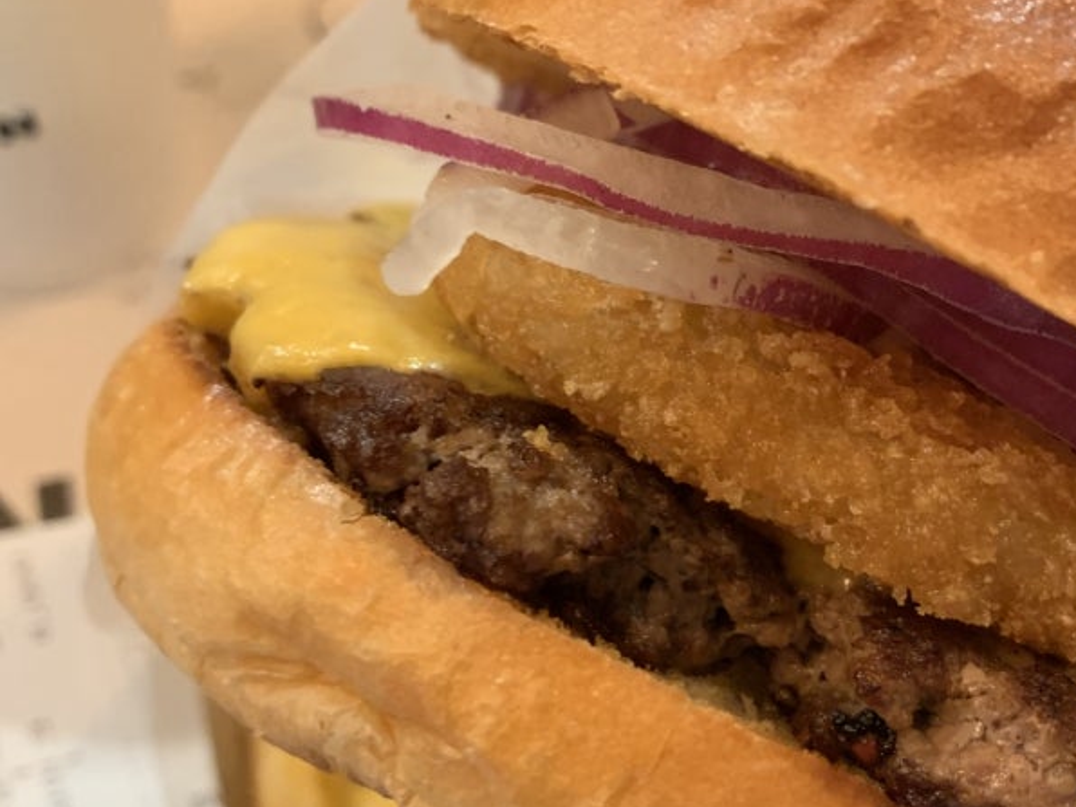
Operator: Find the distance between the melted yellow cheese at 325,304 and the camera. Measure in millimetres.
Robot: 232 mm.
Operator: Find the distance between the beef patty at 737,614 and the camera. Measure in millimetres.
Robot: 222 mm.
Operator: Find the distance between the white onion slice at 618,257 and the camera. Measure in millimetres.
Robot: 217 mm.
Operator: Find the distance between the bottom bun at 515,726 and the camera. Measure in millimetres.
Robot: 212 mm.
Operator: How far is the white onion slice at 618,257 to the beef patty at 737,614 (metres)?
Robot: 0.037 m.
